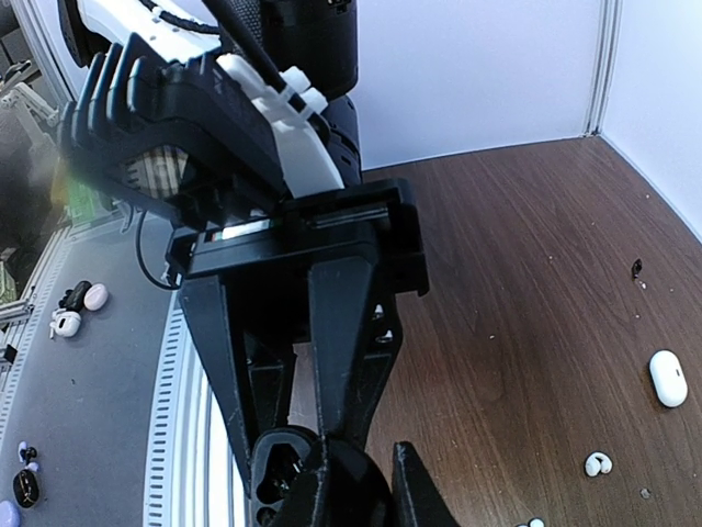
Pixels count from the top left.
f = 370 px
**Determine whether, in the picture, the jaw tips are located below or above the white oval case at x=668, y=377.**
In the picture, the jaw tips are below the white oval case at x=668, y=377.

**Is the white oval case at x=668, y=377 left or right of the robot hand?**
My answer: right.

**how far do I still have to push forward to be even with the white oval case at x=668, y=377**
15.6 centimetres along the approach axis.

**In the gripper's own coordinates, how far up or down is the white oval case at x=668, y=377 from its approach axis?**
Move 14.6 centimetres down.

